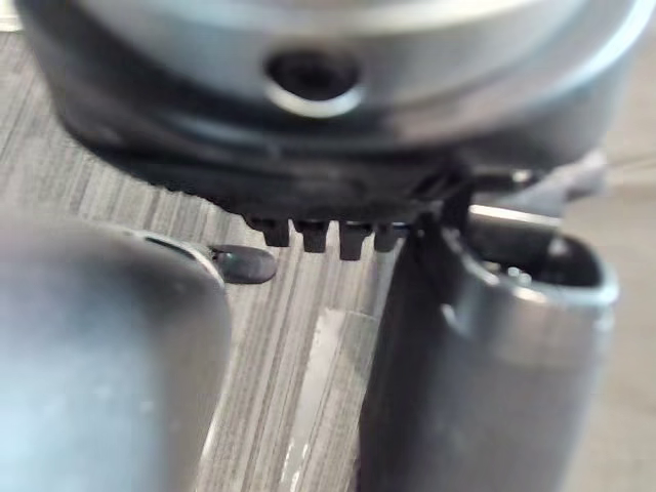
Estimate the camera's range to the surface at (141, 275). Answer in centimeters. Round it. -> 7
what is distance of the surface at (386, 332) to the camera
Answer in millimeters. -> 63
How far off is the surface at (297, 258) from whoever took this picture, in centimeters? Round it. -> 61
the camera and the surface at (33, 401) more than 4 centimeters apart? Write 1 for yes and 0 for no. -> 1
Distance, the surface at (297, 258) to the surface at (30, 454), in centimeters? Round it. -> 54
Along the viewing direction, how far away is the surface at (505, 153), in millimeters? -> 50
